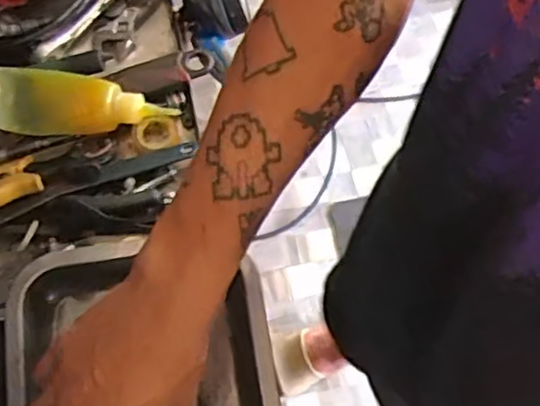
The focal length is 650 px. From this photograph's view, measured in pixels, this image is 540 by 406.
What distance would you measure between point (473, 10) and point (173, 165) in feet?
1.002

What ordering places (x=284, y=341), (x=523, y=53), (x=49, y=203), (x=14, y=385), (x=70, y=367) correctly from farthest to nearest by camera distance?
1. (x=284, y=341)
2. (x=49, y=203)
3. (x=14, y=385)
4. (x=70, y=367)
5. (x=523, y=53)

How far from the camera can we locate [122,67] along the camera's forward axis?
61.2 cm

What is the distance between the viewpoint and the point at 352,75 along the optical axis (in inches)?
14.53

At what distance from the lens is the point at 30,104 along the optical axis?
1.843ft

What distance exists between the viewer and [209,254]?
37.4cm

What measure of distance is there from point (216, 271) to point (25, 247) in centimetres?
23.9

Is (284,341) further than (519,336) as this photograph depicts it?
Yes

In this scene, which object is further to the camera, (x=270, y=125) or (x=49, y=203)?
(x=49, y=203)

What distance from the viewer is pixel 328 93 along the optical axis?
36.5 cm

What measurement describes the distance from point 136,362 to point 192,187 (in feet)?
0.341

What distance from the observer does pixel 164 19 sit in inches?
25.91

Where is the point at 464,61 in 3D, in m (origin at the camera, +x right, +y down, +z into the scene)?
(0.103, -0.076, 0.353)

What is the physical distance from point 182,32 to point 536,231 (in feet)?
1.469

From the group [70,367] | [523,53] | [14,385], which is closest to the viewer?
[523,53]

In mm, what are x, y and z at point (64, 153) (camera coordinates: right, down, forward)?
(-185, -44, 571)

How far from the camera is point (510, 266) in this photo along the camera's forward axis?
1.105 ft

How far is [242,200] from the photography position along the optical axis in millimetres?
368

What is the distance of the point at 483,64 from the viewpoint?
338 mm

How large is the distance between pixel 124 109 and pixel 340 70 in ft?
0.830

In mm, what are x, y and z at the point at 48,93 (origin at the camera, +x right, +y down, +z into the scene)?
(-198, -98, 567)

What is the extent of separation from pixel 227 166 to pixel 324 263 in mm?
1142

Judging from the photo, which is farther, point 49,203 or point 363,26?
point 49,203
